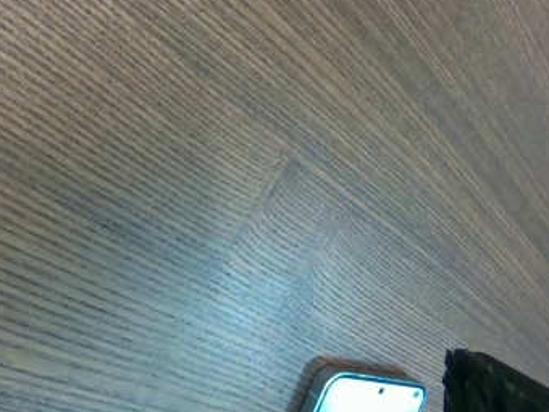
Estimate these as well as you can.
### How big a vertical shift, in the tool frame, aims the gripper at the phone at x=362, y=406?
0.103 metres down

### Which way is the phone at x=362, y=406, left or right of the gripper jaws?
right

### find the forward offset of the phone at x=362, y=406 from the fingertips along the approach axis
approximately 0.084 metres

